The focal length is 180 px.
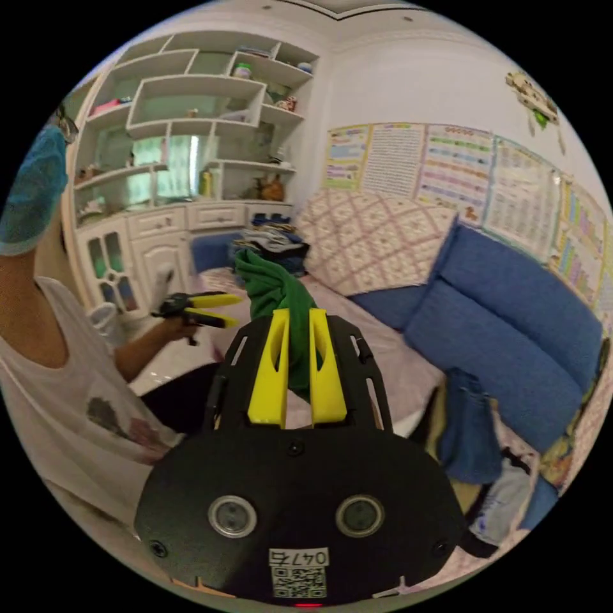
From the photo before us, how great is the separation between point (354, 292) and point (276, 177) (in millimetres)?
1667

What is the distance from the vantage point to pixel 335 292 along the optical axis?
1.194 meters

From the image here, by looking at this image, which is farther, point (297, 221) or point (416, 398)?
point (297, 221)

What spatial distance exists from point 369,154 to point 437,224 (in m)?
0.945

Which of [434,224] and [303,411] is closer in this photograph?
[303,411]

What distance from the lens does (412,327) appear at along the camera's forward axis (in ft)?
2.776

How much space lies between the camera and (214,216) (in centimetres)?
146.3

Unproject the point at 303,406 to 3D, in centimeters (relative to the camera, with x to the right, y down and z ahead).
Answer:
(-1.9, 34.8, 58.7)

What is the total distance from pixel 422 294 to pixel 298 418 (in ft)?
2.730

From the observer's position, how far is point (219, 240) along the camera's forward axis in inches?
52.09

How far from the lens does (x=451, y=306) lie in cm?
68.9

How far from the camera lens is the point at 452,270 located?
702 millimetres

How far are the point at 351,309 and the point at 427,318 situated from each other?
0.446 m

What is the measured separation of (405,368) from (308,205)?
4.529ft

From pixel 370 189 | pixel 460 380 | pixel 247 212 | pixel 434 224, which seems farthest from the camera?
pixel 247 212

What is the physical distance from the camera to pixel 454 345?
25.41 inches

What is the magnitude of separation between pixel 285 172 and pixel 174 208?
1225mm

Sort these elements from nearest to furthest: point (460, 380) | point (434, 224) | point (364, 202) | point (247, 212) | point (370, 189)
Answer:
point (460, 380) → point (434, 224) → point (364, 202) → point (370, 189) → point (247, 212)

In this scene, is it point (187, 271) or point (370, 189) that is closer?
point (370, 189)

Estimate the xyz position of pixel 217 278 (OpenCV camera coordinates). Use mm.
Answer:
(-709, -246, 1259)

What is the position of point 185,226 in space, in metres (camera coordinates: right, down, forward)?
(-1.232, -0.832, 1.410)

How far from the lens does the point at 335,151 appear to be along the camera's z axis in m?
1.289

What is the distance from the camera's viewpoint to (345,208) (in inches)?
43.09
